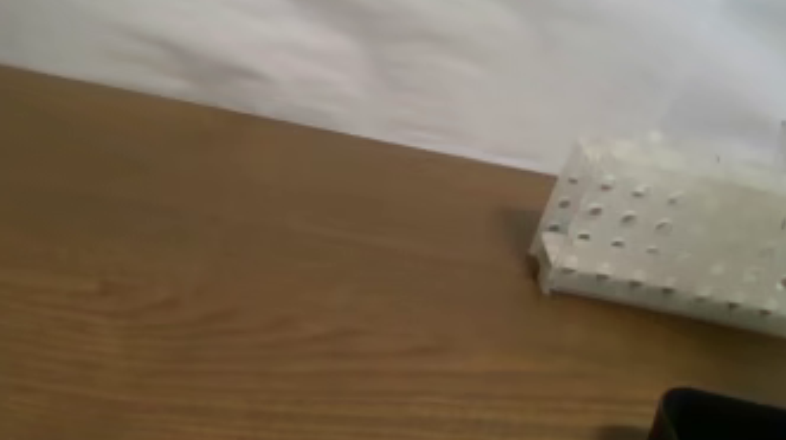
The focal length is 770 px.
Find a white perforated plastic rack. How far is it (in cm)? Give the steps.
Pixel: (687, 235)
Endpoints: (687, 315), (716, 164)
Span in the image = √((716 - 687)² + (315 - 164)²) = 154 px
True span ≈ 9.8 cm
Depth = focal length · true span / span in the image = 770 · 9.8 / 154 = 49.0 cm
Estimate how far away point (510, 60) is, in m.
0.604
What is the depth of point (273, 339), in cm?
39.6
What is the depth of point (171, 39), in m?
0.610
